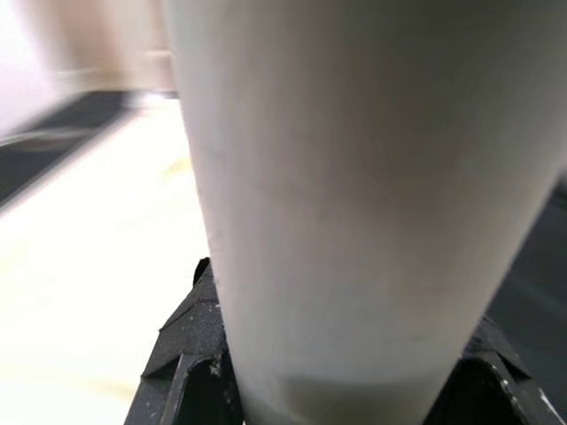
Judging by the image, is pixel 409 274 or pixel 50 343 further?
pixel 50 343

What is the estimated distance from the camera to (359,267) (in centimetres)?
4.8

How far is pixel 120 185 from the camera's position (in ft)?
1.377

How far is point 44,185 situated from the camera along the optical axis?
0.450m

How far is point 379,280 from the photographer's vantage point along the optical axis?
49mm

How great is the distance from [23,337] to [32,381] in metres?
0.038

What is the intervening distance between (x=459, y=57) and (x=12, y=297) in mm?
351

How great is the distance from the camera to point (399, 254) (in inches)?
1.84

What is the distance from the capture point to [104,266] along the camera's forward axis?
32.3cm

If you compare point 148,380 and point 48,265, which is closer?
point 148,380

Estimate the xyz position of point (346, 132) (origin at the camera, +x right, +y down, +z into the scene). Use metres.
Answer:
(0.007, -0.009, 0.041)

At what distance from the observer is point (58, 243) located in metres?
0.335

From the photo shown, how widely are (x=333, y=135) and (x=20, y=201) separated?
49.8 centimetres

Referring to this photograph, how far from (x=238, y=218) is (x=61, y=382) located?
0.266 metres

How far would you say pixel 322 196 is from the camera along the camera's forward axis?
44 millimetres

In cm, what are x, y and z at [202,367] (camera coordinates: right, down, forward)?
(-1.3, 2.6, 5.9)

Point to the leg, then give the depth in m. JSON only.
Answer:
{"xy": [354, 196], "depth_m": 0.043}

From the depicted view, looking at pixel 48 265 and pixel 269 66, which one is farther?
pixel 48 265
